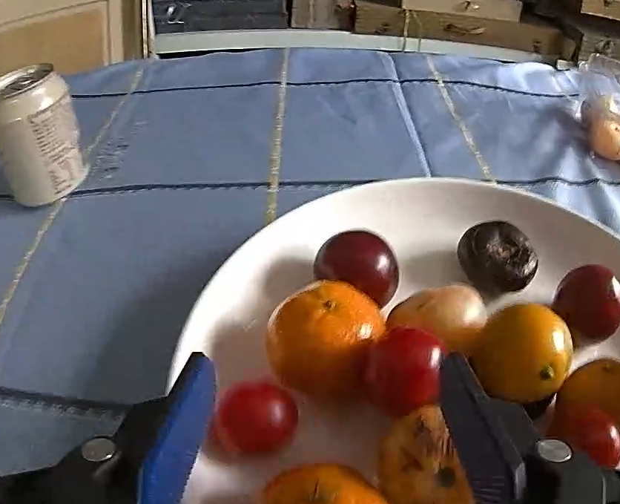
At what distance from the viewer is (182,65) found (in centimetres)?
46.0

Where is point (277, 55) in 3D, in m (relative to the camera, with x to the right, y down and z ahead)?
(-0.037, -0.216, 0.469)

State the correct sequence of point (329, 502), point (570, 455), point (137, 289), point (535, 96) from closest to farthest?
point (570, 455), point (329, 502), point (137, 289), point (535, 96)

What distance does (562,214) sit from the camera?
238 mm

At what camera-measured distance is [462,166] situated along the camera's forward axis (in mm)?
330

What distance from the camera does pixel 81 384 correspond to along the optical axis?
195mm

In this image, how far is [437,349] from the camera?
0.489ft

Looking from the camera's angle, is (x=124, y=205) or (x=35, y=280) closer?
(x=35, y=280)

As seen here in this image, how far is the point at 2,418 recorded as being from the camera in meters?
0.177

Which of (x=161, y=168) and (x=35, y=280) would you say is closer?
(x=35, y=280)

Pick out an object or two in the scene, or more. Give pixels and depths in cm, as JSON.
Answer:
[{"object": "white plate", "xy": [238, 274], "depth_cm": 20.3}, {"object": "pale drink can", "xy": [38, 136], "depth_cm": 25.5}]

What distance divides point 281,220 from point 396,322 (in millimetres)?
80

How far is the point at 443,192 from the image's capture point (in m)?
0.253

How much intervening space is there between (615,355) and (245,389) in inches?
7.38

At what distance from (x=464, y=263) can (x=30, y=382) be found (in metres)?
0.233

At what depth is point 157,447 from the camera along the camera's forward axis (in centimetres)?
7.8

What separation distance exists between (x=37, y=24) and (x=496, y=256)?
4.154ft

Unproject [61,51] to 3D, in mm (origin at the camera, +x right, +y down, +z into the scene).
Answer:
(-673, -530, 1007)
